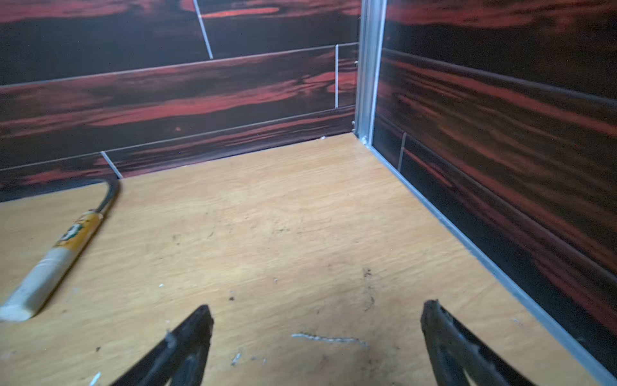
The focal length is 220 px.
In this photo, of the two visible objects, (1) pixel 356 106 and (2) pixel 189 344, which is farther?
(1) pixel 356 106

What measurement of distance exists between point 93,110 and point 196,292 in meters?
0.36

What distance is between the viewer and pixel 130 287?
228 mm

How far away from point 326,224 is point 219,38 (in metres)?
0.33

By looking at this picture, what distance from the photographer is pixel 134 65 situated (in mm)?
343

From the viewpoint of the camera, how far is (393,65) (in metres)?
0.38

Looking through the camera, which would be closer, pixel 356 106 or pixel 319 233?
pixel 319 233

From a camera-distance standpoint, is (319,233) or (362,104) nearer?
(319,233)

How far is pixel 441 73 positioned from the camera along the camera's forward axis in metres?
0.29

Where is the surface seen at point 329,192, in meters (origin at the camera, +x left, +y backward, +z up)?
(-0.029, -0.327, -0.002)

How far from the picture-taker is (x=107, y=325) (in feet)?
0.66

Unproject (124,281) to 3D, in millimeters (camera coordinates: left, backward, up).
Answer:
(203, -234, -91)

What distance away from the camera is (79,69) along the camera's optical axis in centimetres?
32.8

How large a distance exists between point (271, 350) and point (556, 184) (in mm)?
283

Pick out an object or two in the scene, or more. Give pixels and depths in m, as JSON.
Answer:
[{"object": "back wall", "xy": [166, 110], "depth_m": 0.389}]

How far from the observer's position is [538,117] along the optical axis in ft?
0.65

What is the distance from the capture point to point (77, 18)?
30.0 cm

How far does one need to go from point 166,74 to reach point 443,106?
43.6 cm
